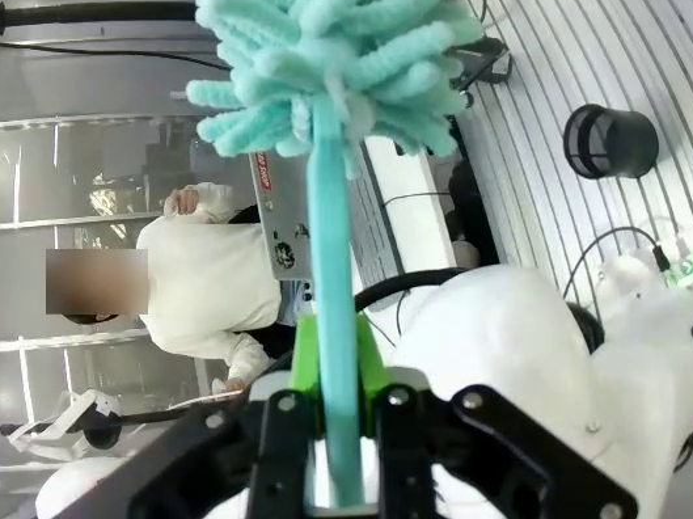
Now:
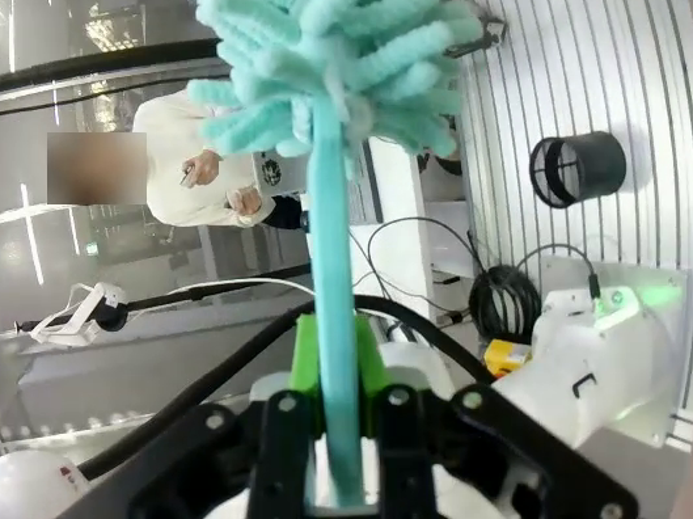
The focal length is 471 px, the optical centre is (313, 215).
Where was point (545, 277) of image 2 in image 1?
[600, 290]
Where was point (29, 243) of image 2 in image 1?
[21, 376]
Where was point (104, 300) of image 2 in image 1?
[94, 406]
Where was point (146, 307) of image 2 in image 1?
[141, 422]
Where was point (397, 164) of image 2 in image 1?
[420, 223]
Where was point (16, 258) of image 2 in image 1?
[7, 389]
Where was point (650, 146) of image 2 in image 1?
[673, 104]
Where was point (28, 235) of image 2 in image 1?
[21, 368]
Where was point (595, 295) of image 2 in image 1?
[664, 267]
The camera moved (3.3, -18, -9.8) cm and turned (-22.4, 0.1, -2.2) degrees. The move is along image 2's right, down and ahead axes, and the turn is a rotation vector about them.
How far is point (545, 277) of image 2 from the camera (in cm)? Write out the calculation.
Match in image 1: (600, 290)
Lens distortion: too large to triangulate
Depth by eye ≈ 62.0 cm
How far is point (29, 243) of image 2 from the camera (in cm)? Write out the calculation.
Match in image 1: (21, 376)
Lens distortion: too large to triangulate
Depth by eye ≈ 205.8 cm
